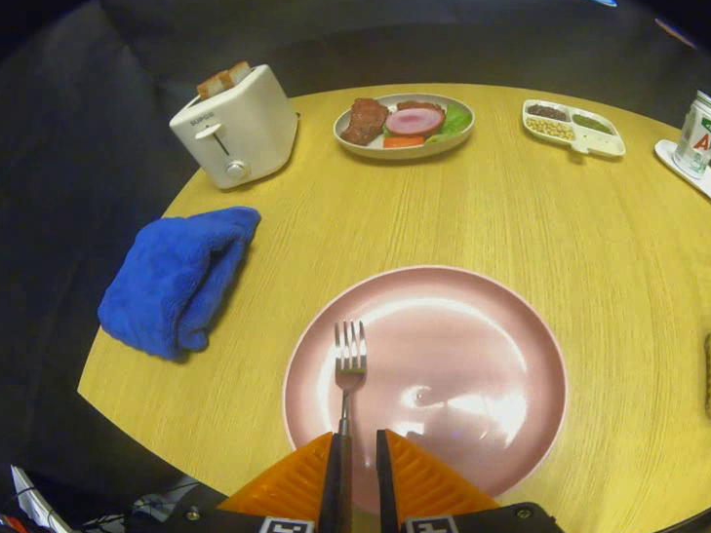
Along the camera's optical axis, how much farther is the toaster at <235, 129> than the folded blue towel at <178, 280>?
The toaster at <235, 129> is farther by 8 cm.
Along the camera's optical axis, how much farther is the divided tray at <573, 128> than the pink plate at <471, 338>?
The divided tray at <573, 128> is farther by 12 cm.
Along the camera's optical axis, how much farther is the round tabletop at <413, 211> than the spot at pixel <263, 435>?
The round tabletop at <413, 211> is farther by 11 cm.
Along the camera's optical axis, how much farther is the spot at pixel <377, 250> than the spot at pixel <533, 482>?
The spot at pixel <377, 250> is farther by 16 cm.
